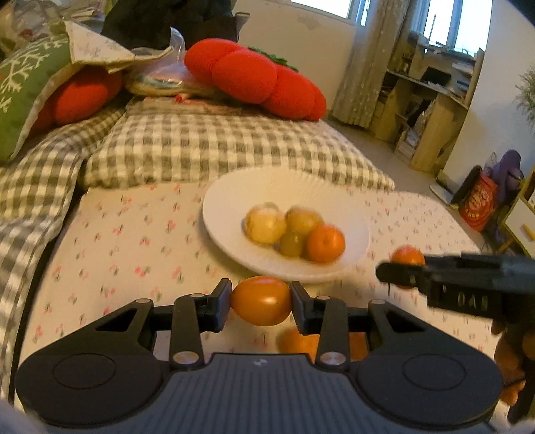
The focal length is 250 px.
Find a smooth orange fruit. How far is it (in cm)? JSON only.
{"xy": [260, 300], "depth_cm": 13.6}
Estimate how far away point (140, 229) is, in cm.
29.5
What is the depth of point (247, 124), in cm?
44.8
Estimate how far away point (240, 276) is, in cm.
27.2
